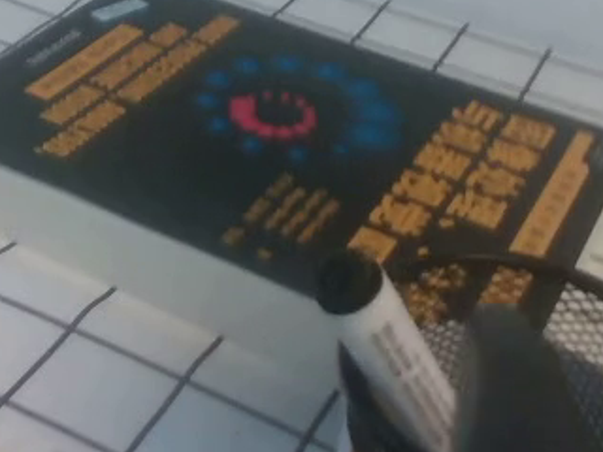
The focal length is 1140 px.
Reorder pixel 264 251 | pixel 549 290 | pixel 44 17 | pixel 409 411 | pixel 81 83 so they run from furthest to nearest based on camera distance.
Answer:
1. pixel 44 17
2. pixel 81 83
3. pixel 264 251
4. pixel 549 290
5. pixel 409 411

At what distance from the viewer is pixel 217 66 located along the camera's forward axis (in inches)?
20.42

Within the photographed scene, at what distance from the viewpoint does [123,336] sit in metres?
0.421

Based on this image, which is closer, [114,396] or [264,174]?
[114,396]

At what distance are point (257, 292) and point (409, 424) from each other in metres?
0.145

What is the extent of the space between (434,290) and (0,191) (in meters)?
0.192

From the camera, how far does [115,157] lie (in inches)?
17.77

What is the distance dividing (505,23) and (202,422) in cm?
35.2

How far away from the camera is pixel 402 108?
1.664 ft

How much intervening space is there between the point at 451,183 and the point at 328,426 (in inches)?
4.72

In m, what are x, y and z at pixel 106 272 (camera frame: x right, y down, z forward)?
(-0.075, 0.018, 0.439)

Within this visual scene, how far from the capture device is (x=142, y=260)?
0.427m

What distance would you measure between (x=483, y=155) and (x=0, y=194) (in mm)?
200

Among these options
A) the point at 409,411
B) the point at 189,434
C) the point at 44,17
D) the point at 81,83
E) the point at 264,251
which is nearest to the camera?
the point at 409,411

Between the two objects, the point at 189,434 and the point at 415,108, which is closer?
the point at 189,434

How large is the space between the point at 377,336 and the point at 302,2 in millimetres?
439

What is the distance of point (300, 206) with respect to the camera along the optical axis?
43.9 cm

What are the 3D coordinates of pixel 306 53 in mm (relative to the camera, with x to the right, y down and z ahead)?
(2, -82, 538)

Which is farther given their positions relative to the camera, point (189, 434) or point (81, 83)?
point (81, 83)

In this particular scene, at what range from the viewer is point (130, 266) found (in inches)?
16.98

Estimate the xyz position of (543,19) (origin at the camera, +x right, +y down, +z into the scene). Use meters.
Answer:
(0.135, -0.116, 0.641)

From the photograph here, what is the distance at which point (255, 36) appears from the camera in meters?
0.547

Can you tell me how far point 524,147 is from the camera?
1.617 ft
